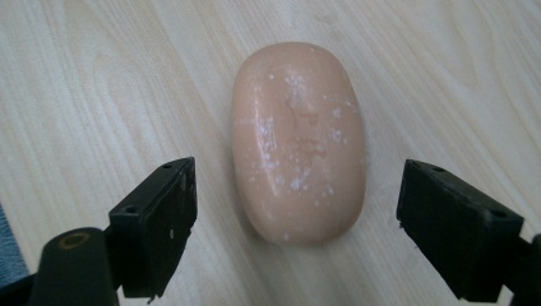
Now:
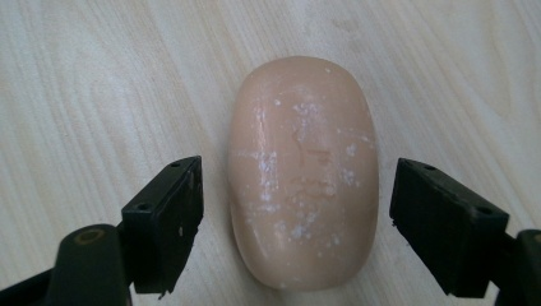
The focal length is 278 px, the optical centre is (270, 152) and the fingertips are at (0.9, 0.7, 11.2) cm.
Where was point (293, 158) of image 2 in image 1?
[288, 122]
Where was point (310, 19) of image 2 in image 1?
[295, 16]
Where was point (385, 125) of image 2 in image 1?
[368, 100]
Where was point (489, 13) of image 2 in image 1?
[448, 2]
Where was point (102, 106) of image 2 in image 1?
[118, 97]
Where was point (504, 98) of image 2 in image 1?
[470, 72]
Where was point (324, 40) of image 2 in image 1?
[309, 32]
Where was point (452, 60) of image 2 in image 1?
[421, 42]
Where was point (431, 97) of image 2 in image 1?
[406, 74]
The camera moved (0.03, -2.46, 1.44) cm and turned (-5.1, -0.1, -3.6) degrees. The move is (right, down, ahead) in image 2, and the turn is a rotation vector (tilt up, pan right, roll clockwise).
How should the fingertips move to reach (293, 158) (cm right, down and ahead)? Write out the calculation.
Match in image 1: (288, 122)
Lens distortion: small
Without the rotation = (288, 122) rotated by (5.1, 0.1, 3.6) degrees = (291, 98)
Parallax in y = 98 - 158 = -60 px
Pixels from centre = 98 - 152 = -54 px
Depth = (focal length * move down - pixels from centre * move ahead) / parallax = (278 * (-2.46) - (-54) * 1.44) / (-60) = (-683.88 - (-77.76)) / (-60) = -606.12 / (-60) = 10.1 cm
Right of the camera = (x - centre x) * depth / focal length = (293 - 270) * 10.1 / 278 = 0.8 cm
Down from the camera = (y - centre y) * depth / focal length = (158 - 152) * 10.1 / 278 = 0.2 cm
From the fingertips = (right, down, depth) - fingertips = (0.8, 0.2, 10.1) - (0.9, 0.7, 11.2) = (-0.1, -0.5, -1.1) cm
Would closing now pinch that exact spot? yes
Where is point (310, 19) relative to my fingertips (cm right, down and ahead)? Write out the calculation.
Match in image 1: (295, 16)
Lens distortion: small
Without the rotation = (295, 16) rotated by (5.1, 0.1, 3.6) degrees = (306, -14)
Parallax in y = -14 - 19 = -33 px
Pixels from centre = -14 - 152 = -166 px
Depth = (focal length * move down - pixels from centre * move ahead) / parallax = (278 * (-2.46) - (-166) * 1.44) / (-33) = (-683.88 - (-239.04)) / (-33) = -444.84 / (-33) = 13.5 cm
Right of the camera = (x - centre x) * depth / focal length = (310 - 270) * 13.5 / 278 = 1.9 cm
Down from the camera = (y - centre y) * depth / focal length = (19 - 152) * 13.5 / 278 = -6.5 cm
From the fingertips = (right, down, depth) - fingertips = (1.9, -6.5, 13.5) - (0.9, 0.7, 11.2) = (1.0, -7.2, 2.3) cm
Would closing now pinch that exact spot? no
